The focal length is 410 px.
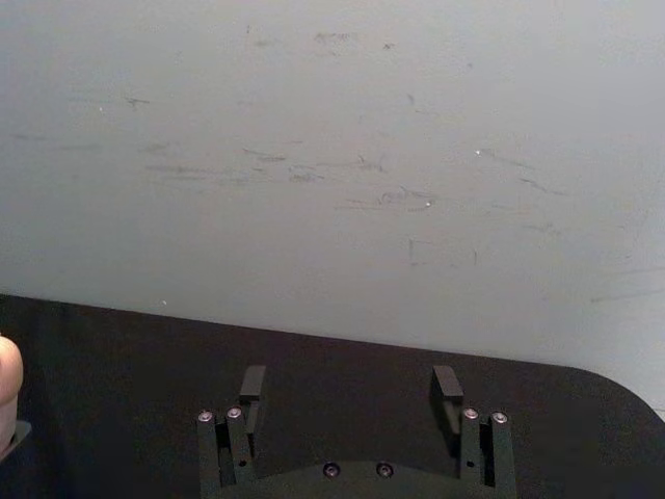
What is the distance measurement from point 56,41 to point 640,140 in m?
0.512

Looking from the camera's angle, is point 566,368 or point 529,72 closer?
point 529,72

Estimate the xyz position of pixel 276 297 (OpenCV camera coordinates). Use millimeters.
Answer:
(-56, 51, 432)

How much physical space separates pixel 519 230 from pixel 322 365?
0.733 feet

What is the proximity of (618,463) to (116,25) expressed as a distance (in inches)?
21.45

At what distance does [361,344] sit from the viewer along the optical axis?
418mm

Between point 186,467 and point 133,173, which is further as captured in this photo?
point 133,173

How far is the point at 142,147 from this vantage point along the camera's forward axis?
0.386 metres

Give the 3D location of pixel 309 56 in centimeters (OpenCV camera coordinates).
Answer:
(-1.8, -16.3, 34.4)

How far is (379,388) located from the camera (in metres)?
0.362

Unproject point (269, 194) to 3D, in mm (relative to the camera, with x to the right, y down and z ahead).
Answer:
(-58, -53, 392)

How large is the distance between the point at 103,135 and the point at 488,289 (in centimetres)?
40.2

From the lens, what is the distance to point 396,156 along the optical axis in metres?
0.367

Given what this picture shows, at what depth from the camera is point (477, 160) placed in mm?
362

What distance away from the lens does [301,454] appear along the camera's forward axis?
29.5 cm

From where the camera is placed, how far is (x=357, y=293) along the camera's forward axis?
1.384 feet

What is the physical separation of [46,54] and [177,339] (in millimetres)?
285

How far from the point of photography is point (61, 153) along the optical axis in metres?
0.395

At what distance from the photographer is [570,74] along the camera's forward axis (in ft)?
1.079

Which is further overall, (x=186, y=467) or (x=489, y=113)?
(x=489, y=113)

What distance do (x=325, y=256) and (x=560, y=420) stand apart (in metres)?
0.253
